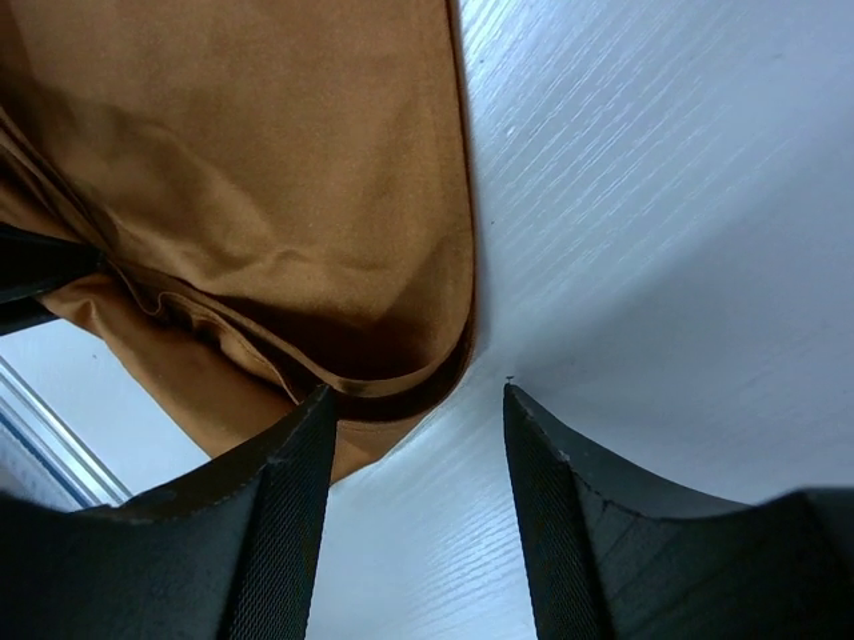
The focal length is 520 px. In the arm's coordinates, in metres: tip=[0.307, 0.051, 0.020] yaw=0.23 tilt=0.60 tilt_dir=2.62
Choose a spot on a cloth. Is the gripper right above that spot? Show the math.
Cloth: pixel (256, 156)
Where the gripper would land: (434, 374)
Offset right in the image ≈ -0.059 m
Offset up in the image ≈ 0.059 m
Image right, in the arm's axes = (cos(yaw), sin(yaw)) = (cos(0.23), sin(0.23)) = (0.974, 0.228)
Image up, in the arm's axes = (-sin(yaw), cos(yaw)) = (-0.228, 0.974)
Move = offset right × image right + offset up × image up = -0.059 × (0.974, 0.228) + 0.059 × (-0.228, 0.974) = (-0.071, 0.044) m
Goal = tip + move = (0.307, 0.051) + (-0.071, 0.044) = (0.236, 0.095) m
Length of the move = √((-0.071)² + 0.044²) = 0.084 m
Lined up (within 0.02 m)? 0.084 ≥ 0.02, so no
